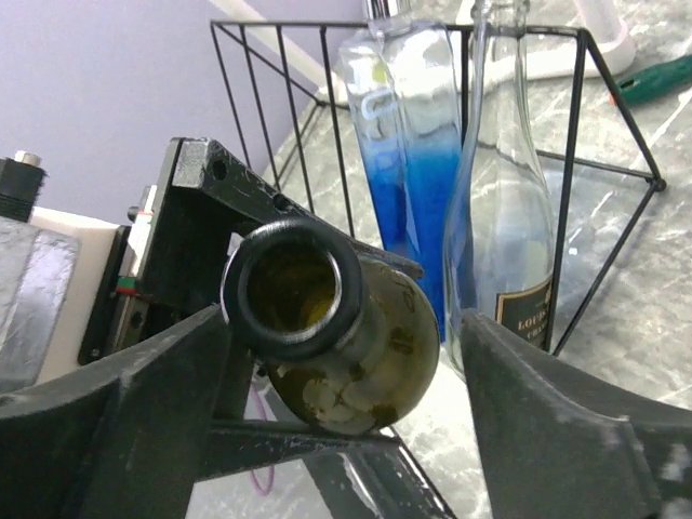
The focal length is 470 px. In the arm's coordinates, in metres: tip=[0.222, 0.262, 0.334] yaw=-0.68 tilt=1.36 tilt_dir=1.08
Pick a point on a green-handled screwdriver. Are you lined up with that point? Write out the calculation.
Green-handled screwdriver: pixel (667, 74)
Spot straight below the gripper: (391, 332)
Gap right in the picture ~ 0.100 m
Gap up in the picture ~ 0.262 m
Picture right, in the arm's axes = (cos(yaw), sin(yaw)) = (cos(-0.68), sin(-0.68)) = (0.778, -0.629)
Picture up, in the arm's axes = (-sin(yaw), cos(yaw)) = (0.629, 0.778)
Move = gap right * picture right + gap up * picture up = 0.100 * (0.778, -0.629) + 0.262 * (0.629, 0.778) = (0.243, 0.141) m
New position = tip + move = (0.222, 0.262) + (0.243, 0.141) = (0.465, 0.403) m
Distance to move = sqrt(0.243**2 + 0.141**2) = 0.281 m
Lined up (within 0.02 m)? 0.281 >= 0.02, so no
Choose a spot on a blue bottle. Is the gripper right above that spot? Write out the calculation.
Blue bottle: pixel (413, 184)
Spot straight below the gripper: (391, 332)
Gap right in the picture ~ -0.075 m (measured parallel to the ground, though from here the point appears right of the landing spot)
Gap up in the picture ~ 0.158 m
Picture right, in the arm's axes = (cos(yaw), sin(yaw)) = (cos(-0.68), sin(-0.68)) = (0.778, -0.629)
Picture up, in the arm's axes = (-sin(yaw), cos(yaw)) = (0.629, 0.778)
Move = gap right * picture right + gap up * picture up = -0.075 * (0.778, -0.629) + 0.158 * (0.629, 0.778) = (0.041, 0.170) m
New position = tip + move = (0.222, 0.262) + (0.041, 0.170) = (0.263, 0.432) m
Distance to move = sqrt(0.041**2 + 0.170**2) = 0.175 m
Lined up (within 0.02 m)? 0.175 >= 0.02, so no
